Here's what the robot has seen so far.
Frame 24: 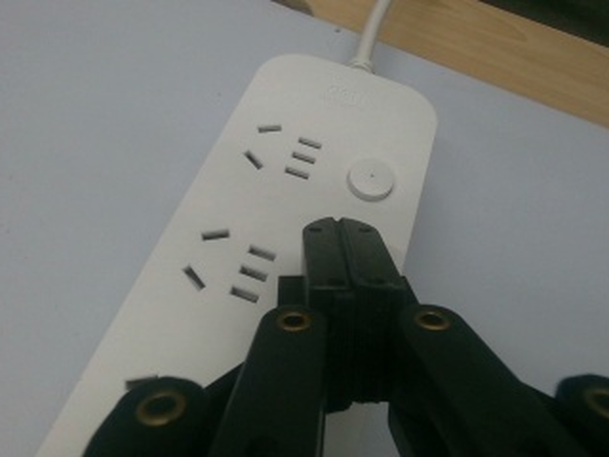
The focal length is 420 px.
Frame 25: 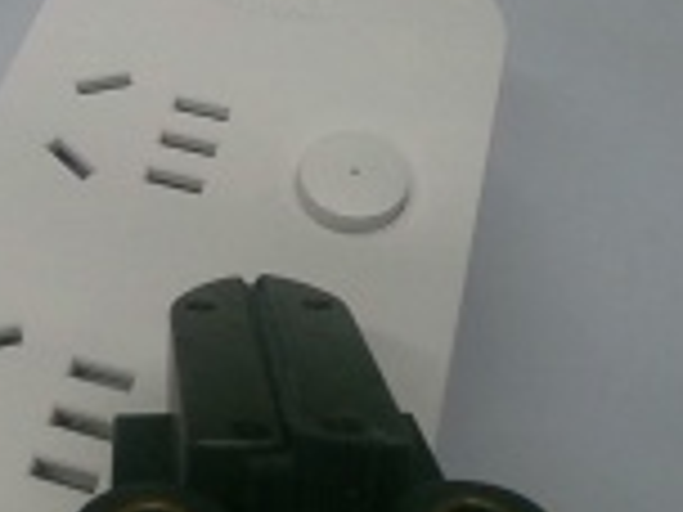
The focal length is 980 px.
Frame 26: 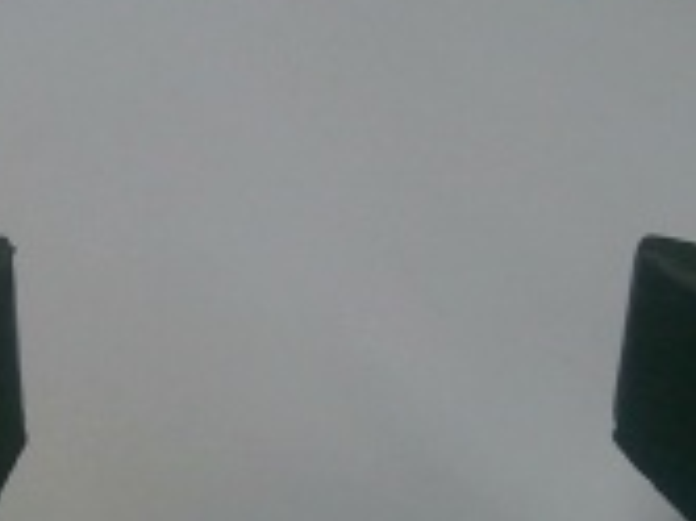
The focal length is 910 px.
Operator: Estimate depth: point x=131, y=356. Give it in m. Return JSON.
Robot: {"estimate_m": 0.257}
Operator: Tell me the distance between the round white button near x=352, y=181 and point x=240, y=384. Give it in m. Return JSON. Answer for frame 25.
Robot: {"estimate_m": 0.050}
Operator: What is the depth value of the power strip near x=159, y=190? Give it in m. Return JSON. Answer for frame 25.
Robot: {"estimate_m": 0.122}
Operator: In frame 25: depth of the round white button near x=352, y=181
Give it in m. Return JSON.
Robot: {"estimate_m": 0.125}
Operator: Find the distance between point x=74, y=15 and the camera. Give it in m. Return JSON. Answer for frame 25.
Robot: {"estimate_m": 0.135}
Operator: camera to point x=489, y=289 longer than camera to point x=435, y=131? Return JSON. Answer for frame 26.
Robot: {"estimate": false}
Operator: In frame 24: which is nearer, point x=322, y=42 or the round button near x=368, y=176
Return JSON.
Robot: {"estimate": "round button near x=368, y=176"}
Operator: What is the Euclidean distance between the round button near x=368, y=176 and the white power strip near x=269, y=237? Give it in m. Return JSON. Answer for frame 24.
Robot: {"estimate_m": 0.036}
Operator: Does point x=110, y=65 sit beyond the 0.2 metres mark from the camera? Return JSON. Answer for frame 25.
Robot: {"estimate": false}
